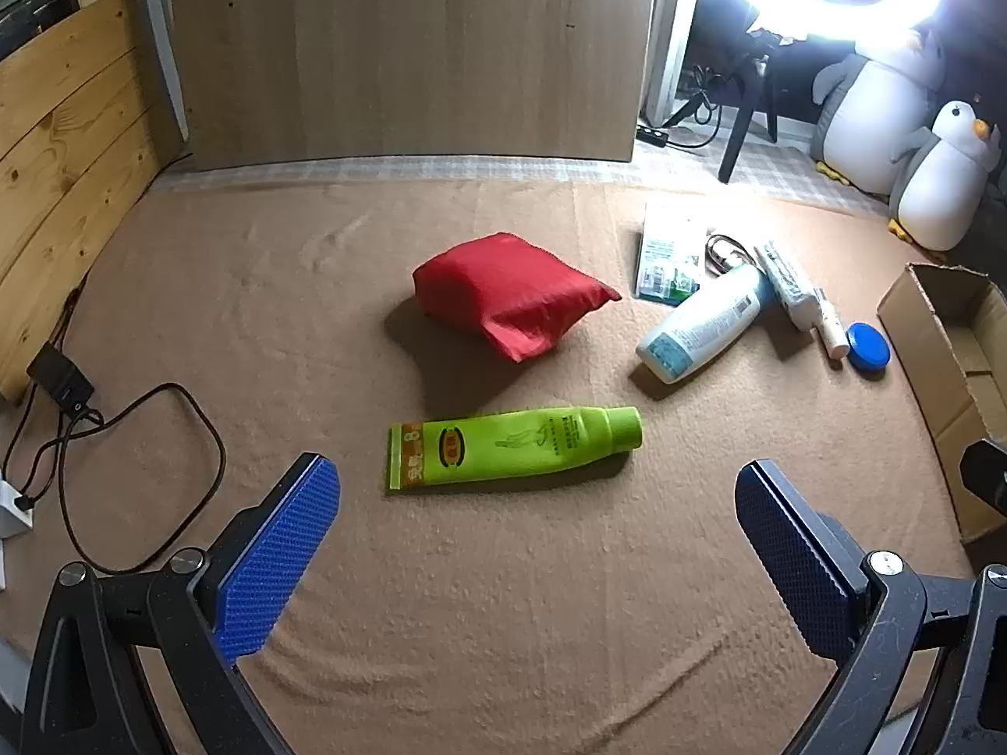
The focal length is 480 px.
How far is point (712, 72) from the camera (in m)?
0.531
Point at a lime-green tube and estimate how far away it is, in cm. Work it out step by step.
Position in the image: (542, 441)
Endpoints: (388, 458), (641, 430)
Size in the image = √((641 - 388)² + (458 - 430)²) = 255 px
Real size ≈ 15.9 cm
Distance = focal length × real size / size in the image = 480 × 15.9 / 255 = 29.9 cm
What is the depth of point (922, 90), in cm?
44.0
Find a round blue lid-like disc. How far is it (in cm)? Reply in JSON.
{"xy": [867, 345], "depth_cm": 35.5}
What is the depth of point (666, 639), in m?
0.220
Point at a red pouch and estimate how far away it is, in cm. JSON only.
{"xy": [498, 286], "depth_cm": 32.3}
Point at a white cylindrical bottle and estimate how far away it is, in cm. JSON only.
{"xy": [728, 303], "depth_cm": 35.4}
